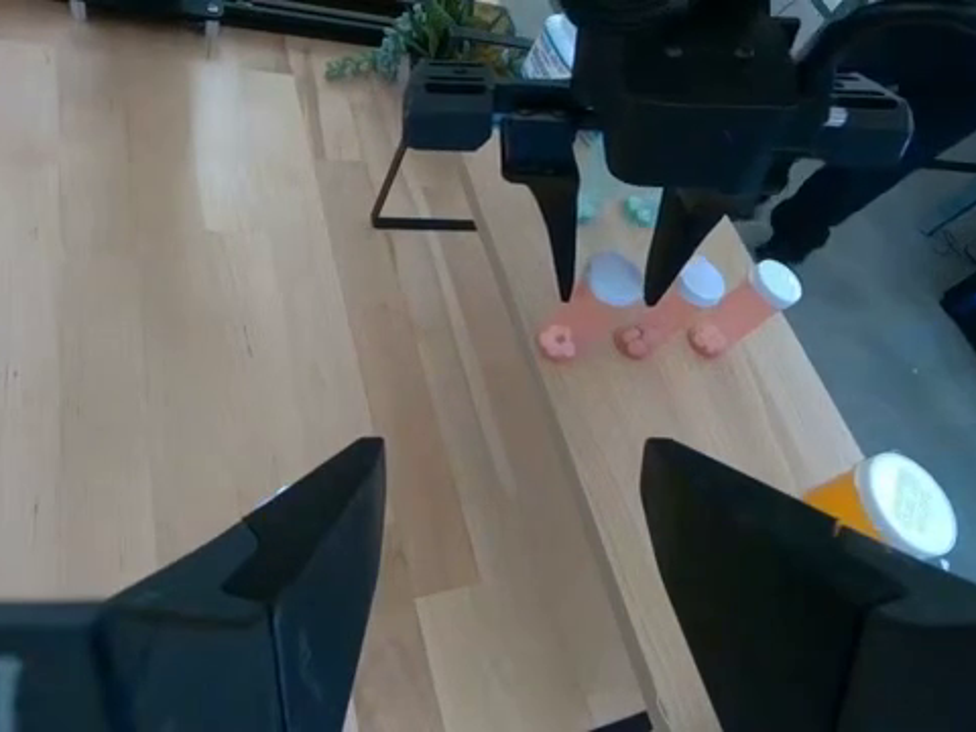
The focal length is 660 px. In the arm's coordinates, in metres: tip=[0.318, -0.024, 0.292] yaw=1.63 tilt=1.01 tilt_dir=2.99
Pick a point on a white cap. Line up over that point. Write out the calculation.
White cap: pixel (773, 277)
Spot straight below the gripper: (281, 706)
Offset right in the image ≈ 0.199 m
Offset up in the image ≈ 0.180 m
Image right, in the arm's axes = (cos(yaw), sin(yaw)) = (cos(1.63), sin(1.63)) = (-0.059, 0.998)
Image up, in the arm's axes = (-sin(yaw), cos(yaw)) = (-0.998, -0.059)
Move = offset right × image right + offset up × image up = 0.199 × (-0.059, 0.998) + 0.180 × (-0.998, -0.059) = (-0.191, 0.188) m
New position = tip + move = (0.318, -0.024) + (-0.191, 0.188) = (0.127, 0.164) m
Length of the move = √((-0.191)² + 0.188²) = 0.268 m
Lined up before the move (within 0.02 m)? 0.268 ≥ 0.02, so no
